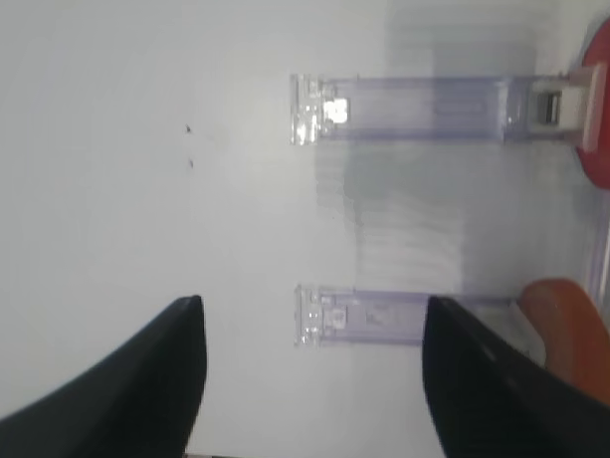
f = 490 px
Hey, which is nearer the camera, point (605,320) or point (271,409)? Point (605,320)
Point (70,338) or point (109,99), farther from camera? Point (70,338)
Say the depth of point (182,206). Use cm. Around 29.8 cm
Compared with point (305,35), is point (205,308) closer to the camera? No
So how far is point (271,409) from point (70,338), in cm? Around 14.1 cm
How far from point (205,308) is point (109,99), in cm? Around 13.9 cm
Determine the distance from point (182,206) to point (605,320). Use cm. Around 25.7 cm
